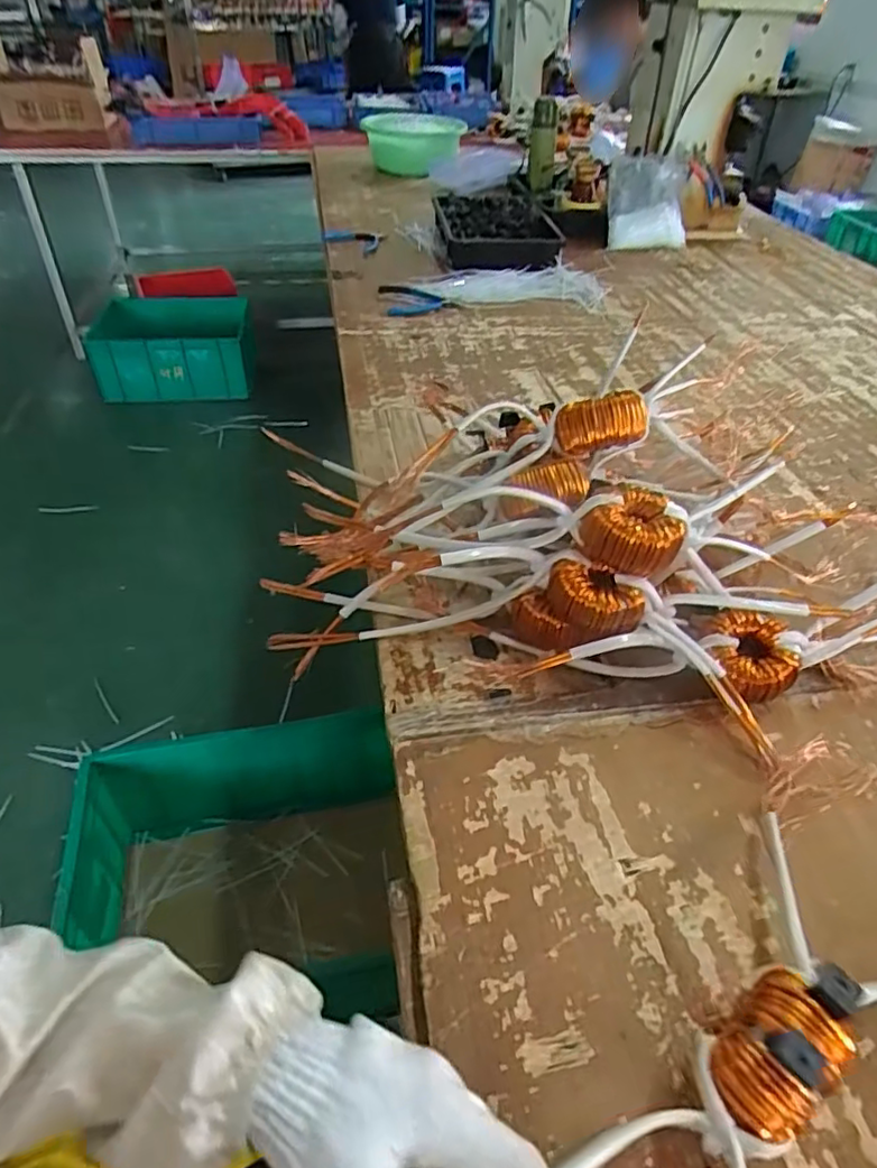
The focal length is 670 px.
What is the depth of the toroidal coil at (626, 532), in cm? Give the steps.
Endpoints: (578, 532), (687, 532)
Physical size ≈ 8.8 cm
Size in pixels = 687 - 578 = 109 px
Depth = focal length × physical size / size in pixels = 670 × 8.8 / 109 = 54.1 cm
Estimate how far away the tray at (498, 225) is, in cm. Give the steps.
Endpoints: (436, 230), (560, 230)
Physical size ≈ 27.8 cm
Size in pixels = 560 - 436 = 124 px
Depth = focal length × physical size / size in pixels = 670 × 27.8 / 124 = 150.2 cm
